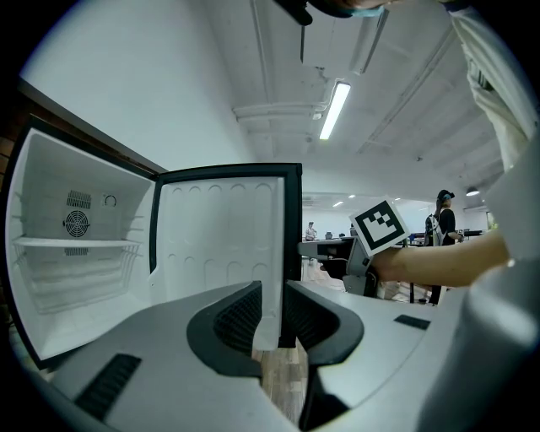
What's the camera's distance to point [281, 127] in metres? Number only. 2.17
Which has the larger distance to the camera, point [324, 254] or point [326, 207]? point [326, 207]
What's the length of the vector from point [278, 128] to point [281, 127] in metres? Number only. 0.07
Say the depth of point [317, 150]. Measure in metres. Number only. 3.02
